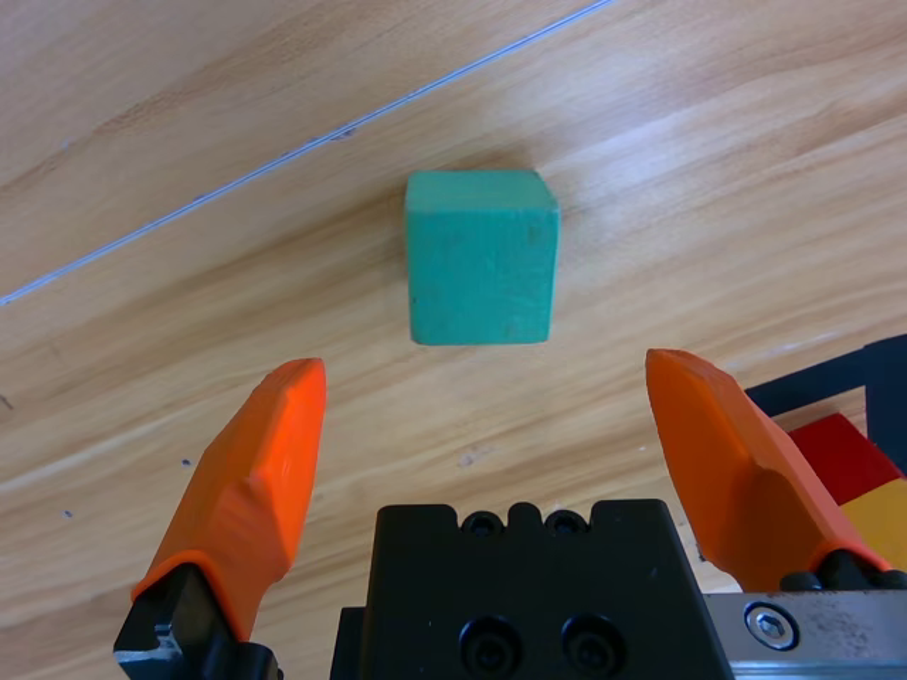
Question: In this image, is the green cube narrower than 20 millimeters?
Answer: No

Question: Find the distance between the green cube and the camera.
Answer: About 143 millimeters.

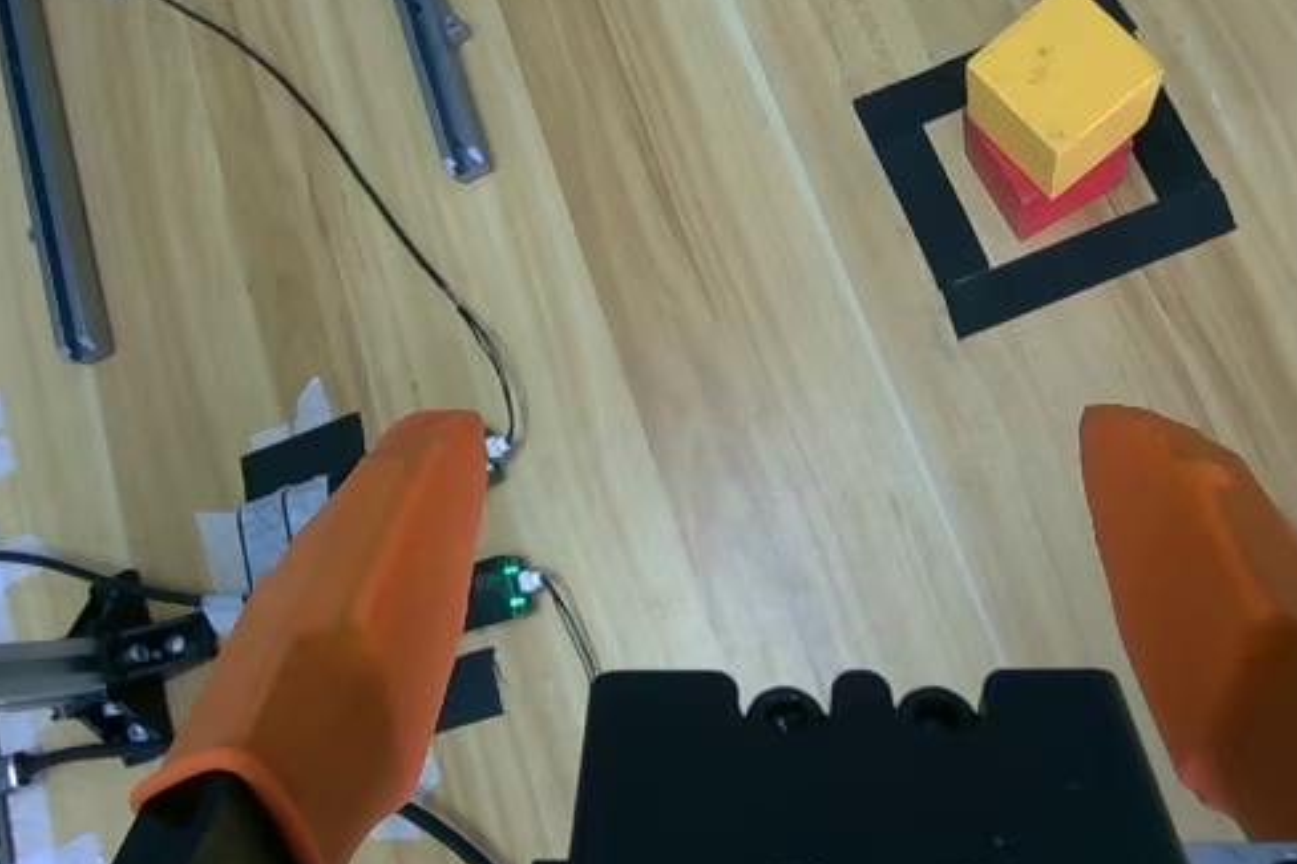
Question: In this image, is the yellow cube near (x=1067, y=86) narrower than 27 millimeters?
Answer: No

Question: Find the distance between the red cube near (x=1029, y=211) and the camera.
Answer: About 347 millimeters.

